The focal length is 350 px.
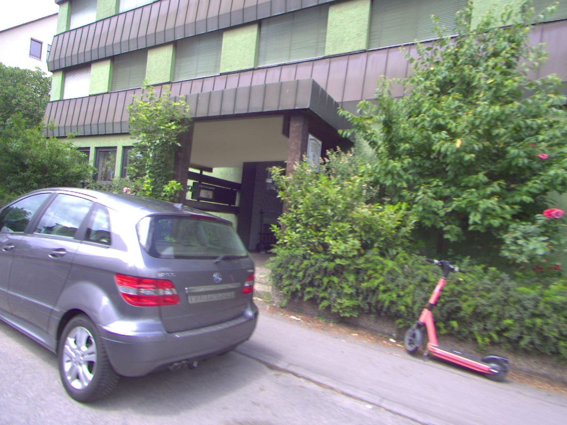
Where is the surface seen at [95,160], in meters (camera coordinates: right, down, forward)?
(-7.37, -1.94, 13.48)

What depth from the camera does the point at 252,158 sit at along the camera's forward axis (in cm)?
688

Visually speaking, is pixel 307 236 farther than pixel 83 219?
Yes

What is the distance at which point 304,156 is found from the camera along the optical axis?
250 inches

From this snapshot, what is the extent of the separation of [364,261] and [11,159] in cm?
1166

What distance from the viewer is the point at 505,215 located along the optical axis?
16.8ft

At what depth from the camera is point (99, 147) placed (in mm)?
13316

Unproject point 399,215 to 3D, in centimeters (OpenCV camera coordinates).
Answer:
(180, 5, 551)

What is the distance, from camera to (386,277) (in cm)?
501

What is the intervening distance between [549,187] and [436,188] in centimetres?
146

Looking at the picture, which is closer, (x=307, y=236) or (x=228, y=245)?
(x=228, y=245)

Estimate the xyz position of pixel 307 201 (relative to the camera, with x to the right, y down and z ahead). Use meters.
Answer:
(0.41, -0.18, 6.04)

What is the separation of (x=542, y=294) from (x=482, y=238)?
2.62m

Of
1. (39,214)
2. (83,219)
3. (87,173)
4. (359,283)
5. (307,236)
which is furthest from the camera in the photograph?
(87,173)

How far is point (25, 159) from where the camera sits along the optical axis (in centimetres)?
1120

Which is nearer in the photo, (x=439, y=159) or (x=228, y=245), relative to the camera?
(x=228, y=245)

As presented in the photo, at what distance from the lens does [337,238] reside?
18.1 feet

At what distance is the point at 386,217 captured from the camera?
18.4 ft

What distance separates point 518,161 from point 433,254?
2905mm

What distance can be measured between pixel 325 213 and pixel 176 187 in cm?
340

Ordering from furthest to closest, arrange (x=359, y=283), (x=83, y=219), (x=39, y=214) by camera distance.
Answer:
(x=359, y=283), (x=39, y=214), (x=83, y=219)

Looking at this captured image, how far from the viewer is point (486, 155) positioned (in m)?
5.38

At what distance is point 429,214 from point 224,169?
6.03m
